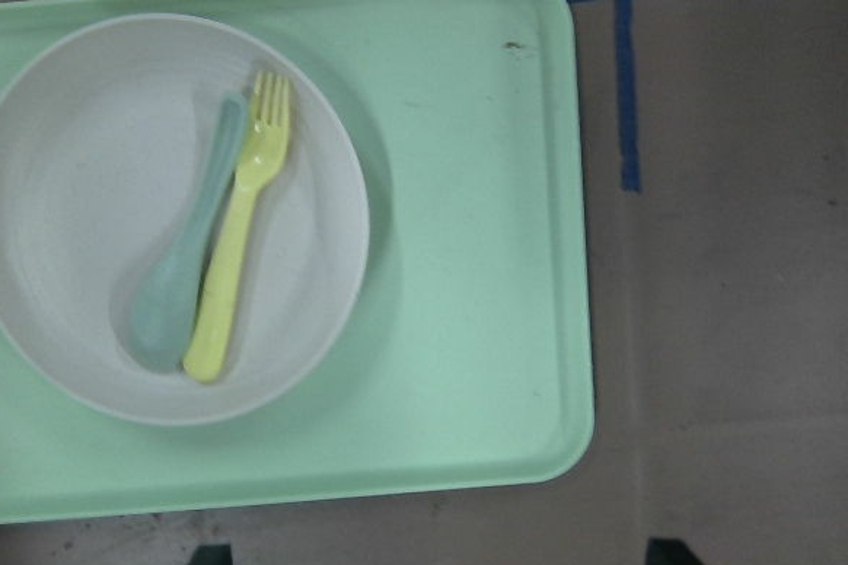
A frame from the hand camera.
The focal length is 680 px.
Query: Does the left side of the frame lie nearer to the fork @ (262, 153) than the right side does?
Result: yes
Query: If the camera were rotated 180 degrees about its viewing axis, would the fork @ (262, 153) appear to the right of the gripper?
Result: yes
